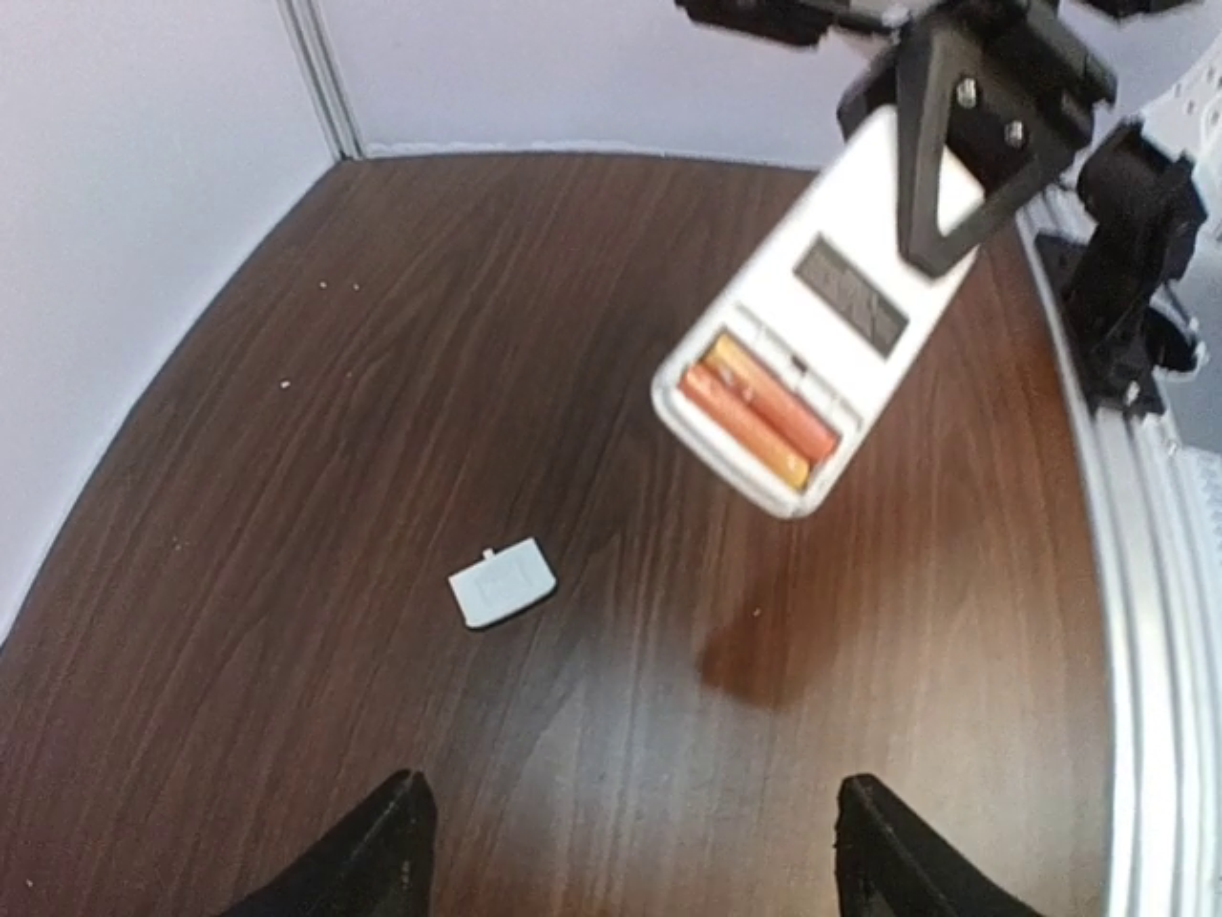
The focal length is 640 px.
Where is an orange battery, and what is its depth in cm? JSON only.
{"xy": [701, 386], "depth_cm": 15.8}
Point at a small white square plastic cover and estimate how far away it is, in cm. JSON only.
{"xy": [516, 577], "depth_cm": 31.9}
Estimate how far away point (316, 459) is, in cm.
37.7
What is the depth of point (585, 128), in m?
0.60
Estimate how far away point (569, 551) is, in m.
0.33
